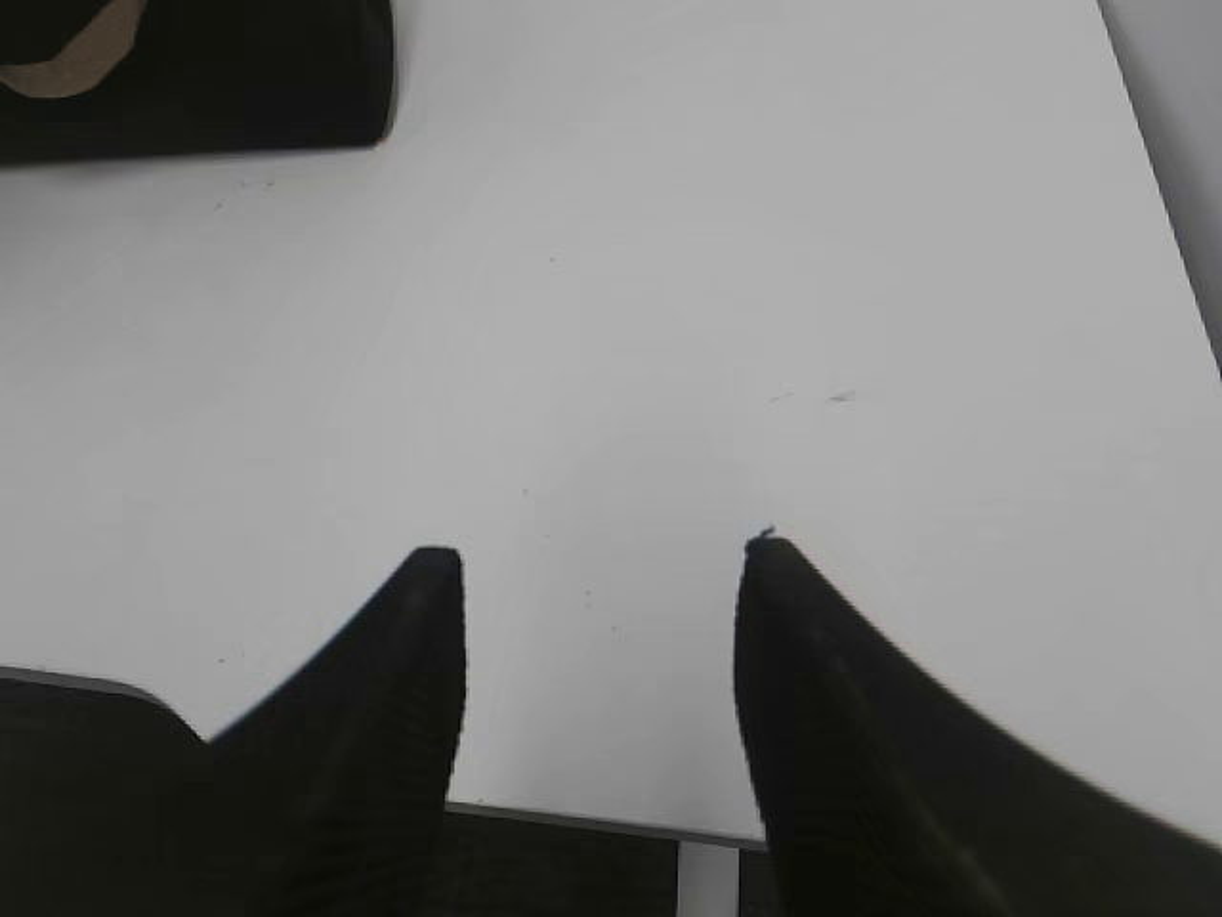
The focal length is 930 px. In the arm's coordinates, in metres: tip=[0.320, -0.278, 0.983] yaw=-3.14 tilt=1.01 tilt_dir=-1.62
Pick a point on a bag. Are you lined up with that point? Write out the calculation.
Bag: pixel (230, 79)
Where the gripper would land if lowered vertically: (543, 868)
Gap right in the image ≈ -0.147 m
Gap up in the image ≈ 0.318 m
Image right, in the arm's axes = (cos(yaw), sin(yaw)) = (cos(-3.14), sin(-3.14)) = (-1.000, -0.002)
Image up, in the arm's axes = (-sin(yaw), cos(yaw)) = (0.002, -1.000)
Move = gap right × image right + gap up × image up = -0.147 × (-1.000, -0.002) + 0.318 × (0.002, -1.000) = (0.148, -0.318) m
Goal = tip + move = (0.320, -0.278) + (0.148, -0.318) = (0.468, -0.596) m
Length of the move = √(0.148² + (-0.318)²) = 0.351 m
Lined up (within 0.02 m)? 0.351 ≥ 0.02, so no
